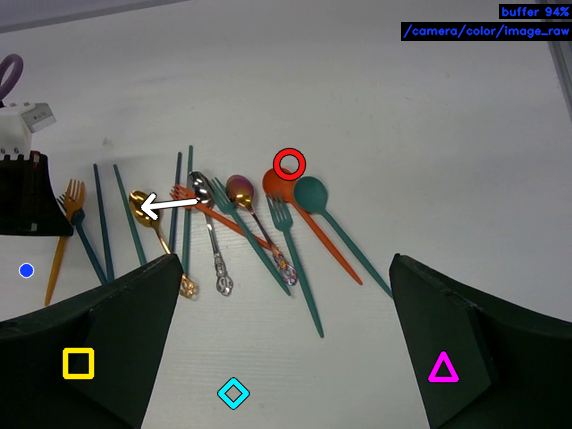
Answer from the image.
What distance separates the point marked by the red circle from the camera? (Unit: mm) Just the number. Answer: 455
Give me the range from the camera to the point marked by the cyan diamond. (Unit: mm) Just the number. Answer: 383
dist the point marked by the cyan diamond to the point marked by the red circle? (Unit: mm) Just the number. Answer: 276
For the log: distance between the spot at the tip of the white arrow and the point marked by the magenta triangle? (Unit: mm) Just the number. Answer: 426
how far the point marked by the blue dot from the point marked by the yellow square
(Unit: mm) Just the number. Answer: 507
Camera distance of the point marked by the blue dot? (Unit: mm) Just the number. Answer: 479
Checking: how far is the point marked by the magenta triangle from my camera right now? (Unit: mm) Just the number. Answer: 98
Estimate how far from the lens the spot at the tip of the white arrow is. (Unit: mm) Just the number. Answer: 455
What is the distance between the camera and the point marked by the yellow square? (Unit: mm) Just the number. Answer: 78
